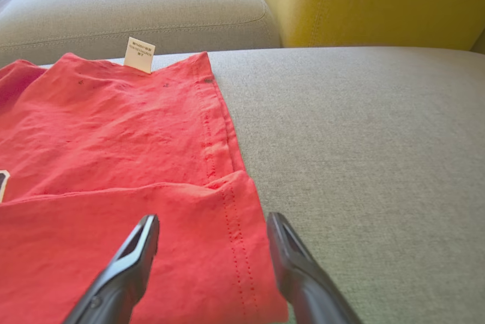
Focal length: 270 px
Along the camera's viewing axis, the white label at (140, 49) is 25.7 cm out.
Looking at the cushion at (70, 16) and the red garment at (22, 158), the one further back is the cushion.
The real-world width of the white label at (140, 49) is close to 2.5 cm.
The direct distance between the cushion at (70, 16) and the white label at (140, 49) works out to 33.0 cm.
